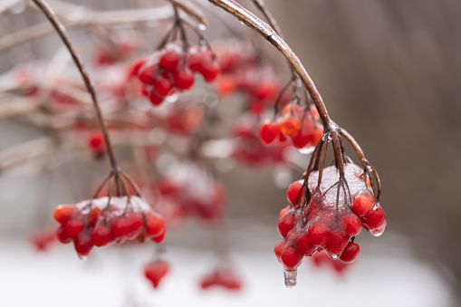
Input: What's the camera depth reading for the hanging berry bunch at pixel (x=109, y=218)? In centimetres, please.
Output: 31.3 cm
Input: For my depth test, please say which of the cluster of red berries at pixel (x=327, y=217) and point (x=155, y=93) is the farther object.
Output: point (x=155, y=93)
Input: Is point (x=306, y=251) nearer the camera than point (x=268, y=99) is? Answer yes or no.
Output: yes
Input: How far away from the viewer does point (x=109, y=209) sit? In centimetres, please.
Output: 31.5 cm
